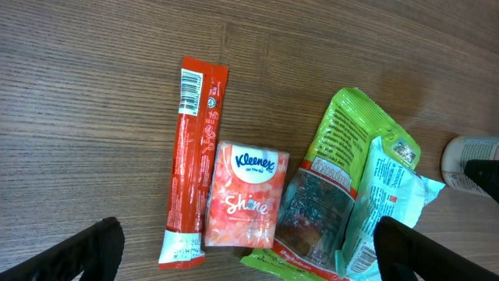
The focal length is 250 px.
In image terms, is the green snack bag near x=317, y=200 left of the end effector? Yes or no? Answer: no
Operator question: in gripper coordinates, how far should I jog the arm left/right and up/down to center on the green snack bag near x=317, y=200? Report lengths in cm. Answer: 5.6 centimetres to the right / 6.2 centimetres down
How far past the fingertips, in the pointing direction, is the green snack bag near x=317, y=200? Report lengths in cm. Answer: approximately 9.4 centimetres
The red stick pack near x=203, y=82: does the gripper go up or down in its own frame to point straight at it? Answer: up
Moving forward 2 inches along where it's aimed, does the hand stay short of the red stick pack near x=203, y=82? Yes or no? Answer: yes
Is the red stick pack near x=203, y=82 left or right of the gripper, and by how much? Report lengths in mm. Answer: 34 millimetres to the left
